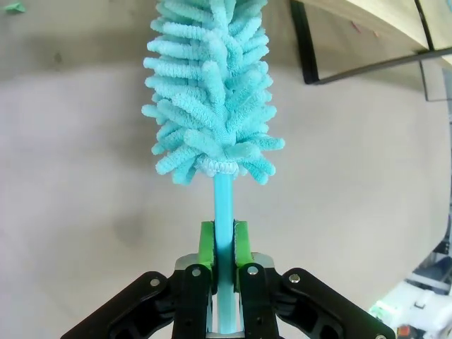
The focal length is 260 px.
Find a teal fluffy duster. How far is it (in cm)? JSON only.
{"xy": [210, 81], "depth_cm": 11.3}
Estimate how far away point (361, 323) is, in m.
0.075
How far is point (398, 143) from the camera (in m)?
0.388
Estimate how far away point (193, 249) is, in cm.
23.8
